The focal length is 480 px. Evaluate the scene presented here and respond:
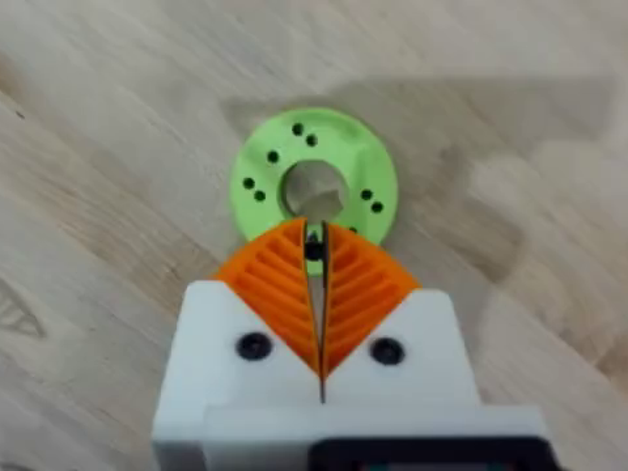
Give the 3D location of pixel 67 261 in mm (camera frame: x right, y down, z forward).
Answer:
(-149, 15, 290)

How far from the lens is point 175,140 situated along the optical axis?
274 mm

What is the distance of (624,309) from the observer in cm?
27.8

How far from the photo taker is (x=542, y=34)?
25.5 centimetres

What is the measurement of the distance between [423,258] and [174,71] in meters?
0.177

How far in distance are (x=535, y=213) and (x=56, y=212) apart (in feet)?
0.917

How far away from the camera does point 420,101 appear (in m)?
0.264

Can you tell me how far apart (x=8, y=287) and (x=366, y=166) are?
0.757 feet

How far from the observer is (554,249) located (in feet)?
0.901

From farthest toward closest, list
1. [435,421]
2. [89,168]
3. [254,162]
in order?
[89,168], [254,162], [435,421]

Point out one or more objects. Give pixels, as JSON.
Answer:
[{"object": "bright green plastic ring-shaped disc", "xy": [313, 179]}, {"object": "small dark screw", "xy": [313, 245]}]

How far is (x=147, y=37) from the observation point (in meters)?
0.265

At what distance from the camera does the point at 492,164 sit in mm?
268

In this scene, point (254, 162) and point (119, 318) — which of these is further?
point (119, 318)

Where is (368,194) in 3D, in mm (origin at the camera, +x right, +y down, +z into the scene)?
(29, -22, 259)

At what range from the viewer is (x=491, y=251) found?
0.908 ft

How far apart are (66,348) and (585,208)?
12.64 inches

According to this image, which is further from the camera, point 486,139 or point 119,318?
point 119,318
